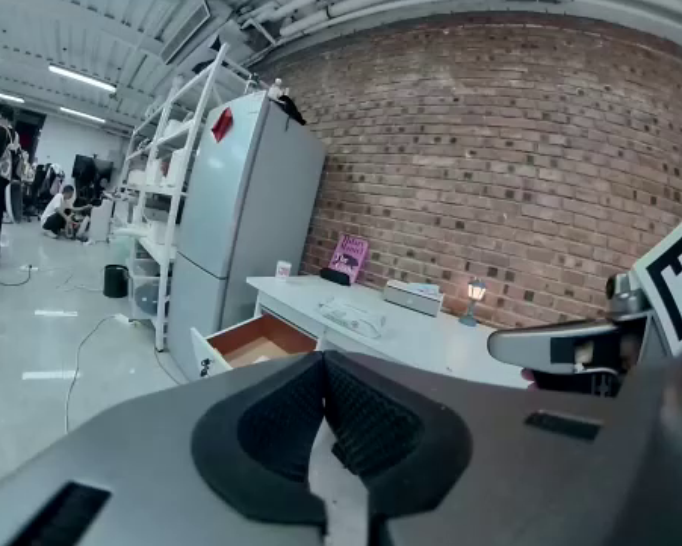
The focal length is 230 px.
camera depth of pixel (277, 80) = 0.920 meters
dist pixel (307, 176) to pixel (295, 111) = 0.350 meters
far object pixel (295, 111) vs pixel (180, 71) = pixel (180, 71)
depth of pixel (307, 176) = 1.167 meters
